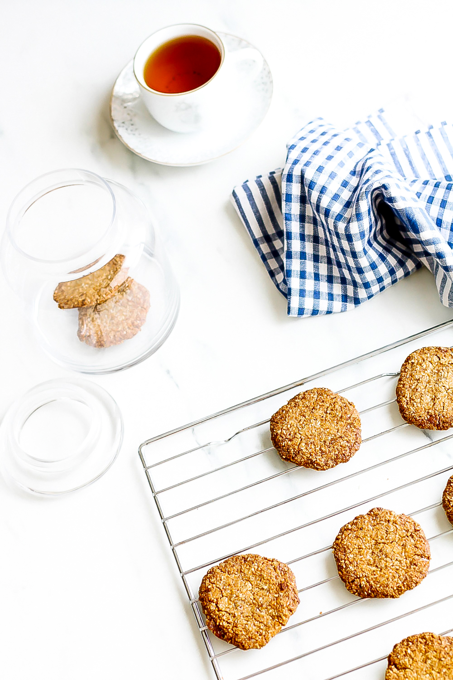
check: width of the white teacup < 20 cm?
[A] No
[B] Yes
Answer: B
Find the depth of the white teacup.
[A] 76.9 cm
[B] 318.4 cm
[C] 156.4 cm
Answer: A
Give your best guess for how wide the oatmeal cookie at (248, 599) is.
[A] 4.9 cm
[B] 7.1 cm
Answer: B
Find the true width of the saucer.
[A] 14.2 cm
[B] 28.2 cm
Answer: A
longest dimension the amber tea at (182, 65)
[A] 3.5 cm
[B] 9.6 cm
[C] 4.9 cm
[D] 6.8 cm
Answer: D
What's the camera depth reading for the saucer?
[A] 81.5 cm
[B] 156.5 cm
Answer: A
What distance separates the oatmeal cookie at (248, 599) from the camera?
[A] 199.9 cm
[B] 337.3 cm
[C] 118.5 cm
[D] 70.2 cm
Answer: D
